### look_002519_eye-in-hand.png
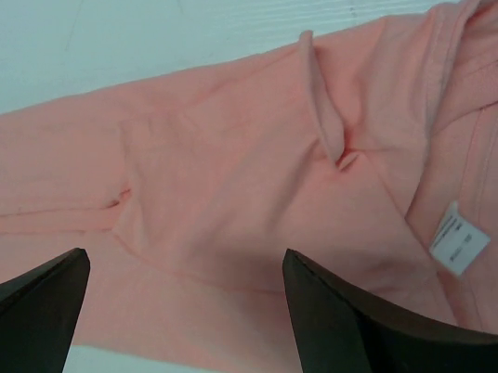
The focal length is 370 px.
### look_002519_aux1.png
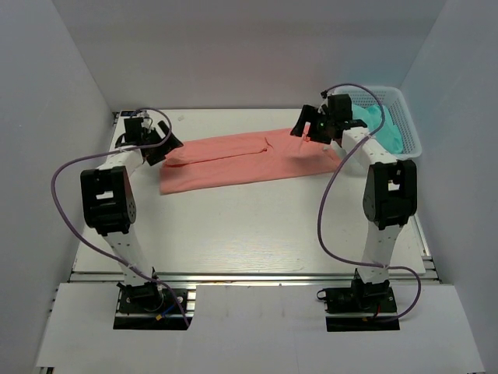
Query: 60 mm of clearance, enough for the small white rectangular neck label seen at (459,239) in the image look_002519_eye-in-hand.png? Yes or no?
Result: yes
